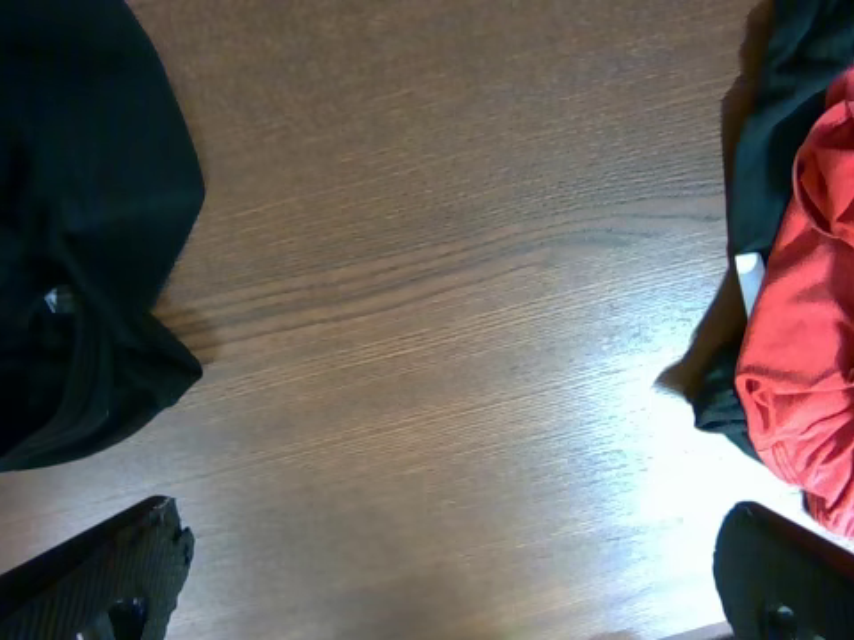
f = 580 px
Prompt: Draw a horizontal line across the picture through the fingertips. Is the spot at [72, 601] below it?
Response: Yes

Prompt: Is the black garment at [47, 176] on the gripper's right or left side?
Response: Left

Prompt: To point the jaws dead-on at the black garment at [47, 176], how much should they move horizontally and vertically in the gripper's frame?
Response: Left 19.2 cm, then up 2.0 cm

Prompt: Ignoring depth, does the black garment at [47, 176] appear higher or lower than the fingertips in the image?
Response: Higher

